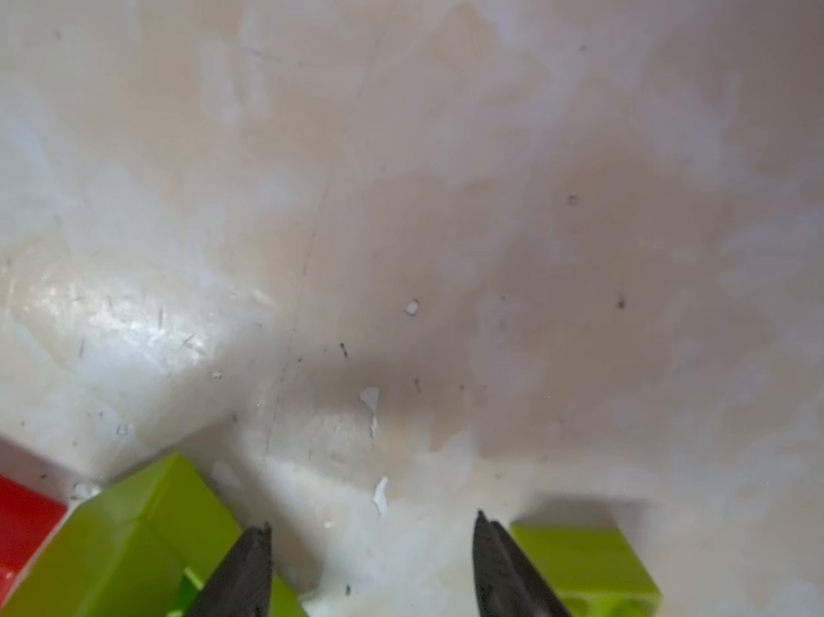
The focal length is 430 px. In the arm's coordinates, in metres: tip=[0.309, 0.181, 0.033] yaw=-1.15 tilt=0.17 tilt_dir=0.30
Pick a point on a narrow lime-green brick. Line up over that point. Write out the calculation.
Narrow lime-green brick: pixel (143, 544)
Going straight down, the gripper lands at: (372, 483)
Offset right in the picture: about -0.047 m
Offset up in the picture: about 0.008 m (measured in the arm's xy plane; from this camera angle, the point appears below the landing spot)
Picture right, in the arm's axes = (cos(yaw), sin(yaw)) = (cos(-1.15), sin(-1.15)) = (0.408, -0.913)
Picture up, in the arm's axes = (-sin(yaw), cos(yaw)) = (0.913, 0.408)
Move = offset right * picture right + offset up * picture up = -0.047 * (0.408, -0.913) + 0.008 * (0.913, 0.408) = (-0.012, 0.046) m
New position = tip + move = (0.309, 0.181) + (-0.012, 0.046) = (0.297, 0.227) m
Distance to move = sqrt((-0.012)^2 + 0.046^2) = 0.048 m
Already lined up (within 0.02 m)? 0.048 >= 0.02, so no
